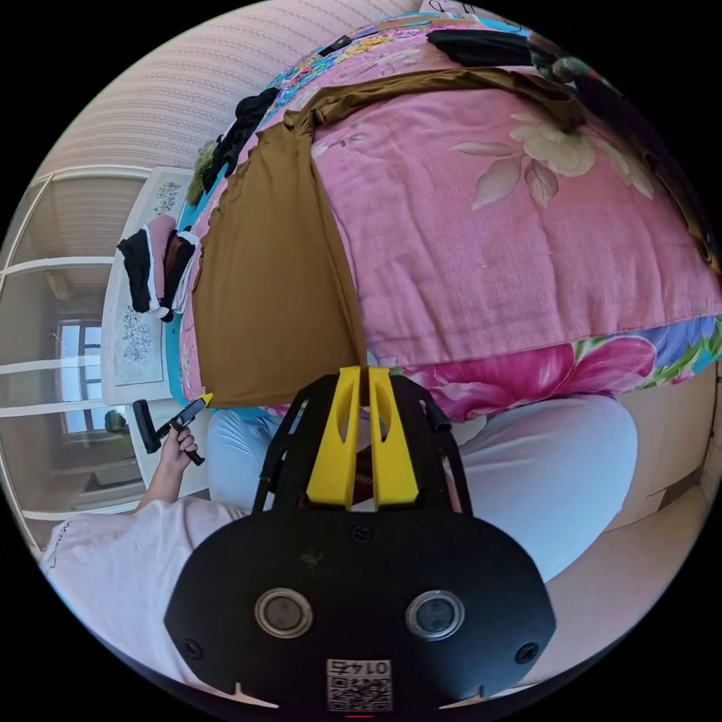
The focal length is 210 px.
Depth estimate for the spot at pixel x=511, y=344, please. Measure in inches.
About 5.0 in from the camera.
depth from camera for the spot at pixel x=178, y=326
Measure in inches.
It's about 31.4 in away.
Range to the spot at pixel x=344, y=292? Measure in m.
Estimated at 0.177 m.
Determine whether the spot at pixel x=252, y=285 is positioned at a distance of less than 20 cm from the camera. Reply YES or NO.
NO
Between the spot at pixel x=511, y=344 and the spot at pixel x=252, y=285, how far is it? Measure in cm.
I get 33.3 cm.
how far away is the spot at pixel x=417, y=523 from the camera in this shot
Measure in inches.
That's 1.8 in.
